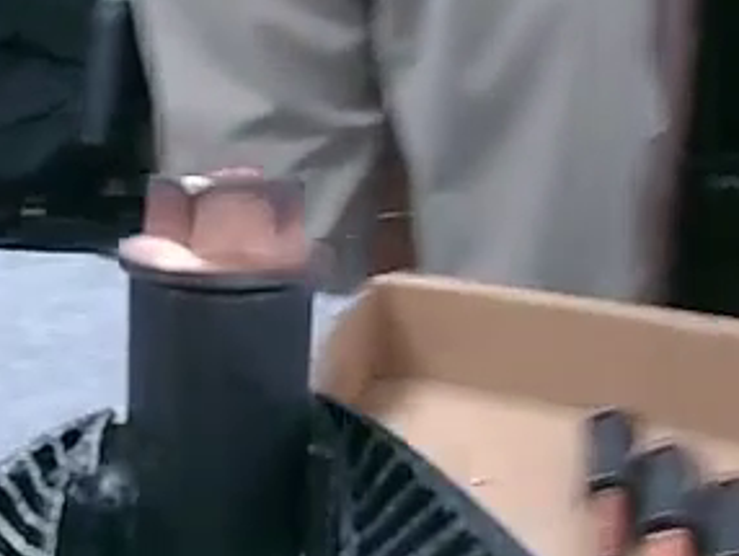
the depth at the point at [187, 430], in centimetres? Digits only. 11.6
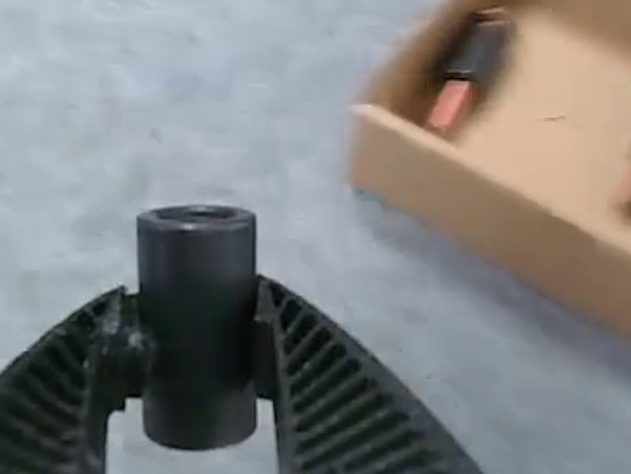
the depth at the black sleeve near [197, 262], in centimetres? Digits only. 12.4
